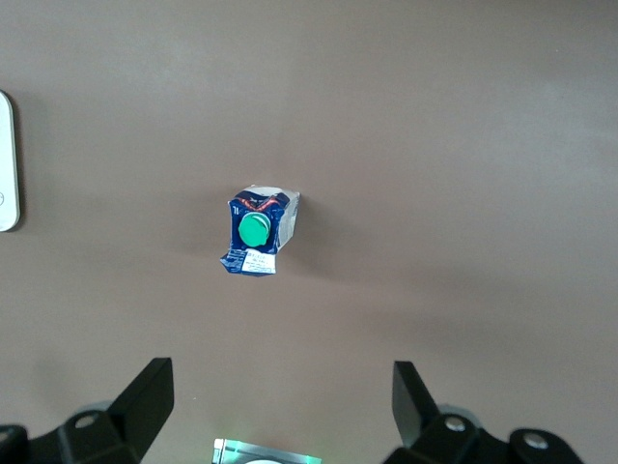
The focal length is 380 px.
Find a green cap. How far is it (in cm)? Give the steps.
Position in the image: (254, 229)
Edges: (254, 213), (254, 246)
Span in the image = 246 − 213 = 33 px
Actual span ≈ 3.4 cm
Depth = focal length × actual span / span in the image = 380 × 3.4 / 33 = 39.2 cm
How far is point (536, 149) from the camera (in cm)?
54.6
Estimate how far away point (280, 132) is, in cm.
55.4
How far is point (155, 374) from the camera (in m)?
0.133
